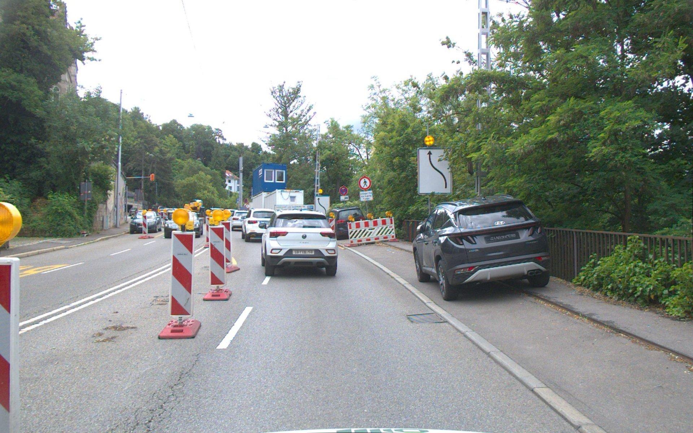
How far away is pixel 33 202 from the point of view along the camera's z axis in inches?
1395

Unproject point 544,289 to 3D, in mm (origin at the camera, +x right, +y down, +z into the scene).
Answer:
(3265, 1240, 9875)

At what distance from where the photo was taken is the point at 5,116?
3393 cm

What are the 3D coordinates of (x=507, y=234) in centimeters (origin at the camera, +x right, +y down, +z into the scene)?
(254, 34, 956)

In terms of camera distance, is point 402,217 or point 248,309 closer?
point 248,309

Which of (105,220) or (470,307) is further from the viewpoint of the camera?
(105,220)

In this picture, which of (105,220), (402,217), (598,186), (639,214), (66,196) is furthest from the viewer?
(105,220)

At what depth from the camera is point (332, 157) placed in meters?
51.8

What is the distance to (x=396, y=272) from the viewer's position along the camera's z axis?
15.2 m

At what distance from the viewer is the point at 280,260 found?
13218 millimetres

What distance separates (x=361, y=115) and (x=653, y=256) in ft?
96.2

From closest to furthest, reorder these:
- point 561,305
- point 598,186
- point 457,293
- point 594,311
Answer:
point 594,311 < point 561,305 < point 457,293 < point 598,186

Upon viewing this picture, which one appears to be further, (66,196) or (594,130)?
(66,196)

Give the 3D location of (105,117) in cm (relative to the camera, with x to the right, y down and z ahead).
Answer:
(-1566, -579, 3708)

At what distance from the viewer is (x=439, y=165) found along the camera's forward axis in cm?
2110

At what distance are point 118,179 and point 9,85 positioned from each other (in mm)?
12919

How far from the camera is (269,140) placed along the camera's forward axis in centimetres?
5932

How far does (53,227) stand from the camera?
30626mm

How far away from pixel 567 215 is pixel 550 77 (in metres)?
3.28

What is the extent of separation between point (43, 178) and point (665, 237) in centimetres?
3613

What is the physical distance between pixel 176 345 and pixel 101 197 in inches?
1269

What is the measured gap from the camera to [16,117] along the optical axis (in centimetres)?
3453

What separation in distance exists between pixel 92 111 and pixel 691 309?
34.3 m
